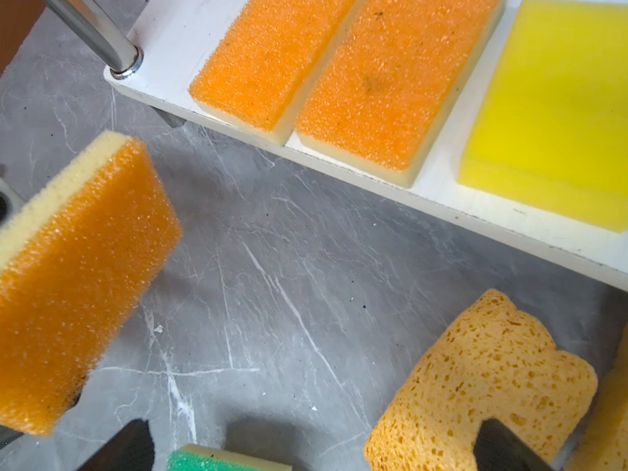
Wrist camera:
> Pushing the orange-topped sponge near <399, 68> over toward the yellow sponge near <578, 125>: right or left, camera view?
Right.
> Pulling the yellow sponge near <578, 125> toward the side edge of the photo it's farthest from: left or right?
Left.
> If the orange-topped sponge near <399, 68> tows the orange sponge near <50, 286> behind it, which way is the pair heading in the image, left or right?
Right.
> If the photo is revealed on screen with a downward wipe, which of the orange sponge near <50, 286> or the orange-topped sponge near <399, 68> shows up first?
The orange-topped sponge.
> Which way must the camera pan, right or left, for the orange sponge near <50, 286> to leave the frame without ever passing the middle?
Right.
